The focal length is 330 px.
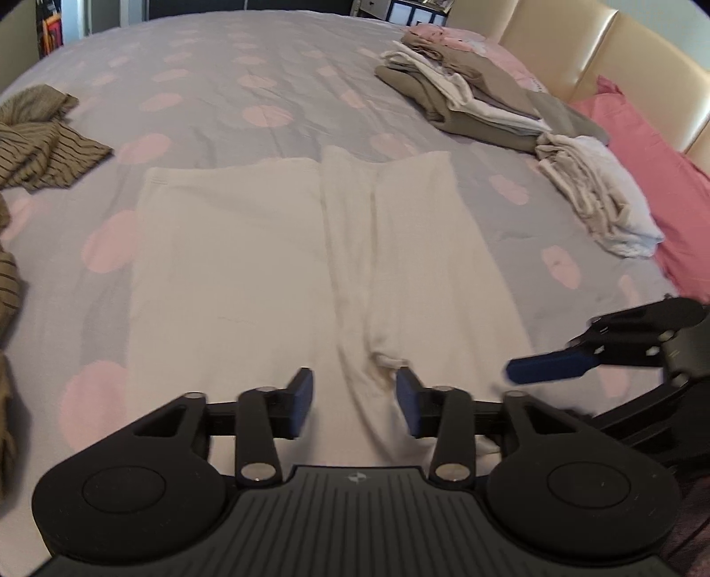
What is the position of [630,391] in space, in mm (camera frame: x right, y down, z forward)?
(325, 113, 278)

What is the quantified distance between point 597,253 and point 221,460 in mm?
544

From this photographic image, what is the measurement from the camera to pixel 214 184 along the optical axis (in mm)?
277

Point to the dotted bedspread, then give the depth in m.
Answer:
(221, 89), 0.429 m

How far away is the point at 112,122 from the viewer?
1.090 ft

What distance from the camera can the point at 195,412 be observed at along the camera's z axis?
8.1cm

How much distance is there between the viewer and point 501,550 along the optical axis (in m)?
0.037

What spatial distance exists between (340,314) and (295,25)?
3.653 feet

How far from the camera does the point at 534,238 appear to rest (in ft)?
1.243

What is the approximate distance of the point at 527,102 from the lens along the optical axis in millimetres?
497

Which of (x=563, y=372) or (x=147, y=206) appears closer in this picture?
(x=563, y=372)

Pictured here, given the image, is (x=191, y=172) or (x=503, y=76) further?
(x=503, y=76)

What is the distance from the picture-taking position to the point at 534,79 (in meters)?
0.878

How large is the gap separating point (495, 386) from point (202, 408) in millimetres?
218

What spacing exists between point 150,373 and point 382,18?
6.351 ft

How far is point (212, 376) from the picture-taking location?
18.4cm

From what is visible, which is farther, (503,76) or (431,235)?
(503,76)

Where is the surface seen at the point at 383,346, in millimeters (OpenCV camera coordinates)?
(19, 34, 227)
